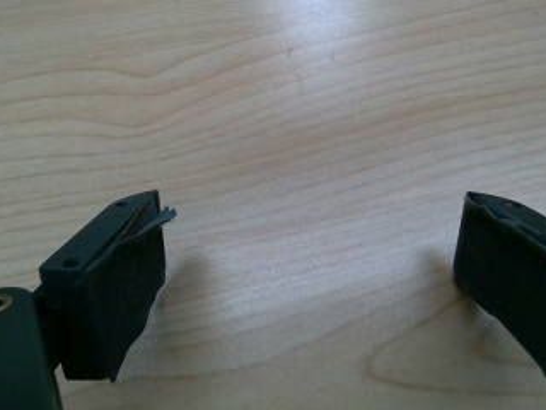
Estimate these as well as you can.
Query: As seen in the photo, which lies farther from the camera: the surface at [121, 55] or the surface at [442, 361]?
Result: surface at [121, 55]
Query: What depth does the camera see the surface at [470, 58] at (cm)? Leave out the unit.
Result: 14.2
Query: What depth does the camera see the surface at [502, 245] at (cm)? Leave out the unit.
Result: 7.6
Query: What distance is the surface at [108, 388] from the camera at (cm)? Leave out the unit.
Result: 9.5
